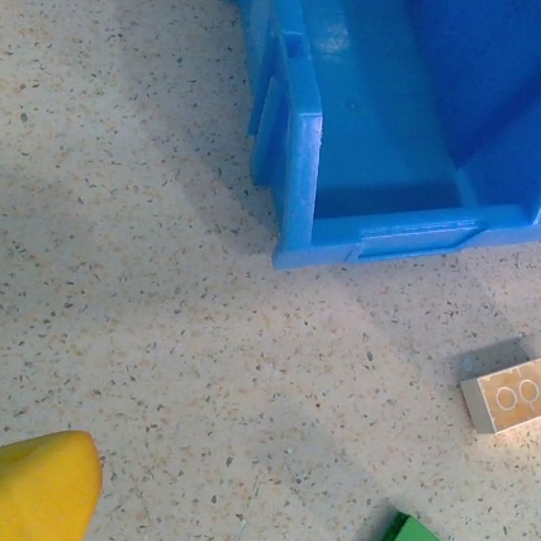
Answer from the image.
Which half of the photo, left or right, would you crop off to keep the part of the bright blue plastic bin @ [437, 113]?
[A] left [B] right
[A]
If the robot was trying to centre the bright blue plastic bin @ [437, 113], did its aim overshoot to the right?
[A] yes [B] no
[B]
